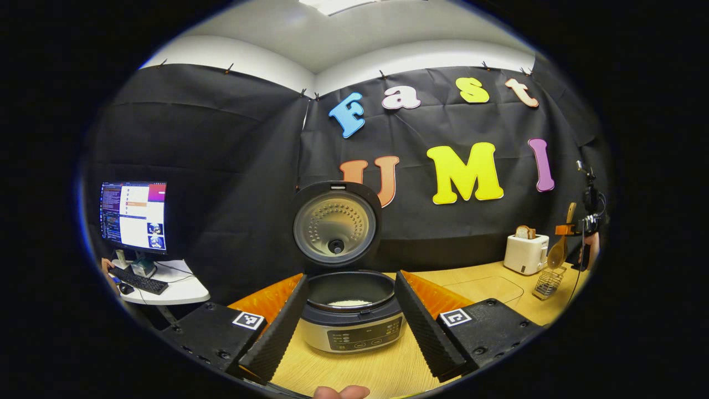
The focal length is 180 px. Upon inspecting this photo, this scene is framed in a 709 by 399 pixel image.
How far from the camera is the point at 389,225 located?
780mm

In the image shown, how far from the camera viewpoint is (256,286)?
75.0 cm

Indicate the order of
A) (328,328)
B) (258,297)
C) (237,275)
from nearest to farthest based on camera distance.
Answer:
(258,297), (328,328), (237,275)

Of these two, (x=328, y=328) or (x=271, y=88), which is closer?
(x=328, y=328)

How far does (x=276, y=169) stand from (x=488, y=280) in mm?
1184

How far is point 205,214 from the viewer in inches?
24.98

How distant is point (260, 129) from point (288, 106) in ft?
1.030

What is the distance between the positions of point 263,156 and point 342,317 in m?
0.963

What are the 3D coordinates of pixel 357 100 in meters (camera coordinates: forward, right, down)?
(0.937, 0.028, -0.720)

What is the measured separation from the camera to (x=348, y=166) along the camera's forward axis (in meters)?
0.932

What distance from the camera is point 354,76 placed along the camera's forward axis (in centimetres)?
131.6

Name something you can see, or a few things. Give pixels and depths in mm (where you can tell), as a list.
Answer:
- chopstick holder (547, 282)
- little white rice (349, 302): 362 mm
- bench (388, 371)
- spoon (559, 252)
- toaster (526, 252)

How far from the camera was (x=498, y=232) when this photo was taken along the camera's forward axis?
547 mm

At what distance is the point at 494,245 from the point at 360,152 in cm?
85.0

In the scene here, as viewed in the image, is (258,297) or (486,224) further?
(486,224)

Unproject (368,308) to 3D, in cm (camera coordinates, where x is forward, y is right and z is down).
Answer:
(22.7, 2.3, 19.0)

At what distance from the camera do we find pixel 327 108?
1046 millimetres

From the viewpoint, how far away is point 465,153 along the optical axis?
63.2 cm
